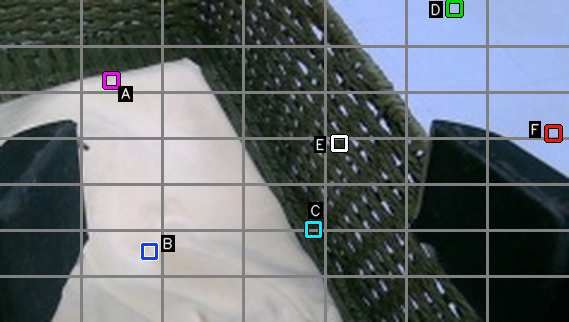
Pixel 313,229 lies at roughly 0.305 meters from the camera.
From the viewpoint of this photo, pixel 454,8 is 0.507 meters away.
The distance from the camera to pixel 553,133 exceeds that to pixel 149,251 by 0.194 meters.
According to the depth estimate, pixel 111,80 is 0.277 meters from the camera.
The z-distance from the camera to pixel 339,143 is 0.265 meters.
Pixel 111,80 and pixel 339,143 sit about 0.127 meters from each other.
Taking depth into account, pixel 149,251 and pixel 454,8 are 0.391 meters apart.
